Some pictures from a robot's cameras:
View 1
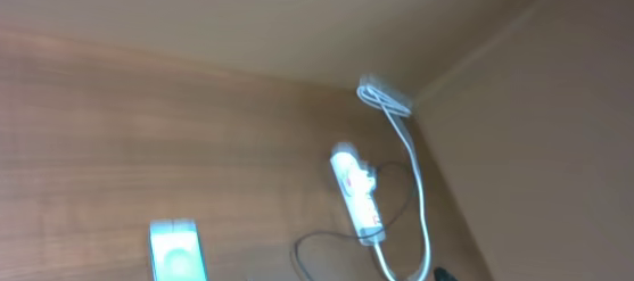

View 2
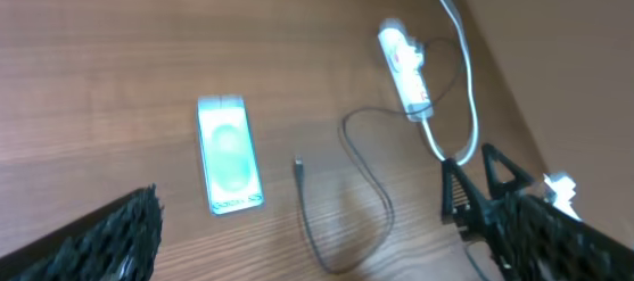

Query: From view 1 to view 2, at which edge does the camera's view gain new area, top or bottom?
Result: bottom
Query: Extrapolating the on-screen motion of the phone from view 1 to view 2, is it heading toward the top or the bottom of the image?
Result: the top
